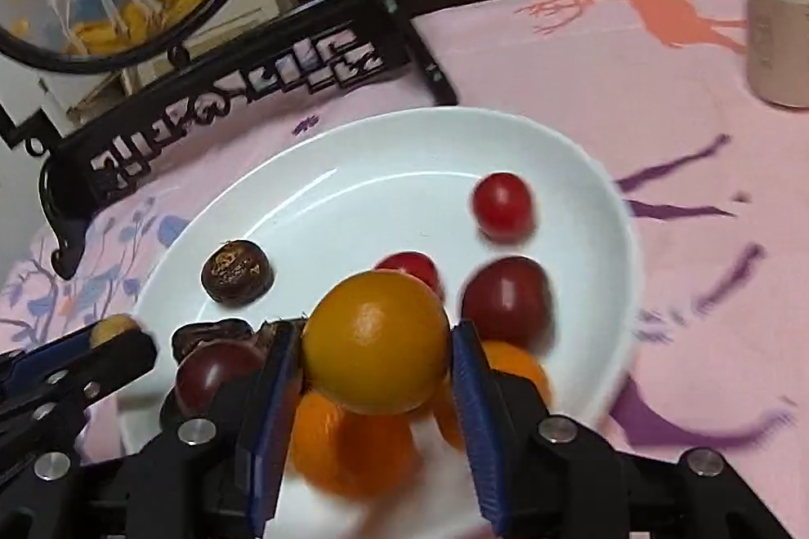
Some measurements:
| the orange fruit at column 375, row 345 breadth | 35 millimeters. |
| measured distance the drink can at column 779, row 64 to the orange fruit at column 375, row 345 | 280 millimeters. |
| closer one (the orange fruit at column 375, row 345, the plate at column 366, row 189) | The orange fruit. |
